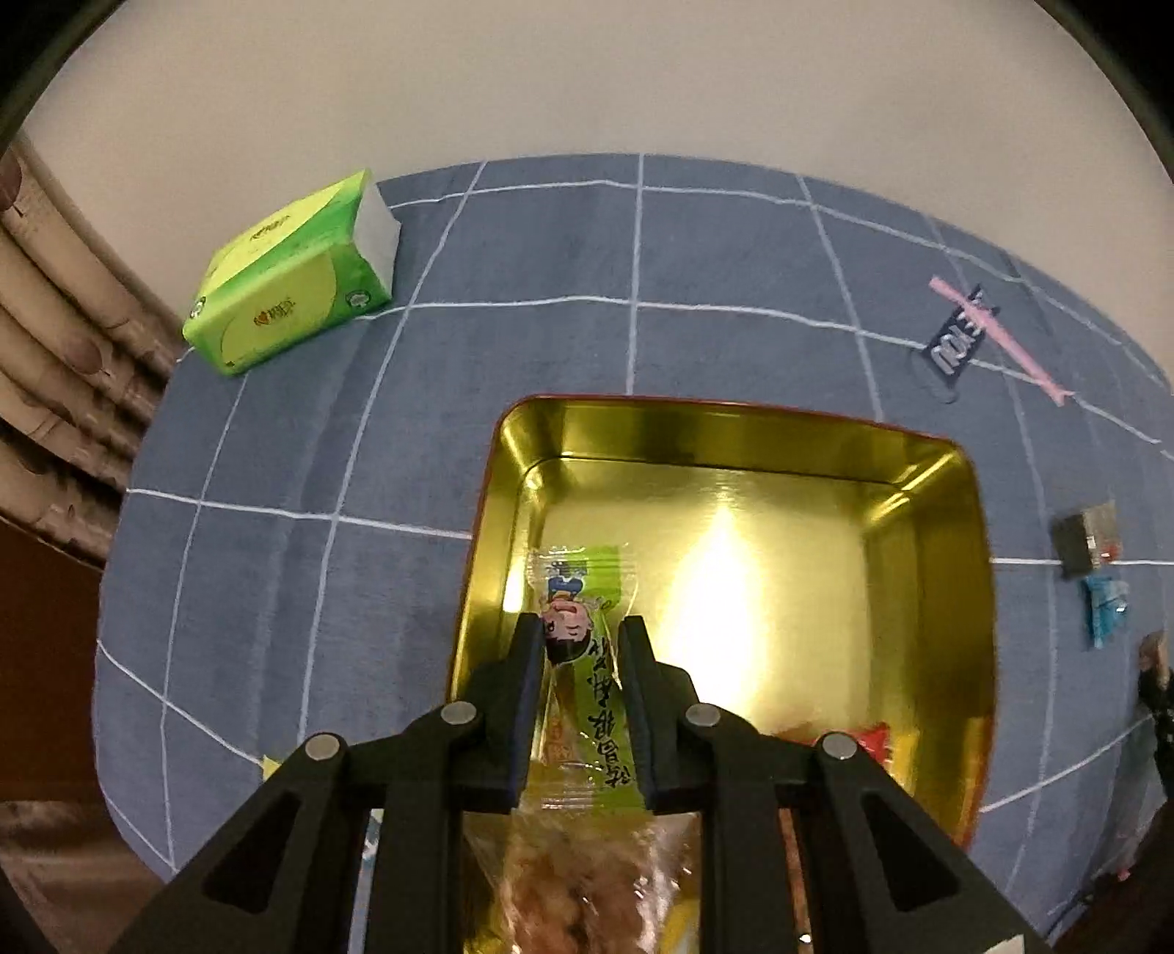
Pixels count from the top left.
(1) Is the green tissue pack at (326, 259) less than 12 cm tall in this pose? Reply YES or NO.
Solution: YES
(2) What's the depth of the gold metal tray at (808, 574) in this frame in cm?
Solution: 16.1 cm
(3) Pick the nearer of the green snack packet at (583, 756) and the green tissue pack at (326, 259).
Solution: the green snack packet
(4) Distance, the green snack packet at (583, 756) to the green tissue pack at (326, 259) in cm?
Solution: 25.2 cm
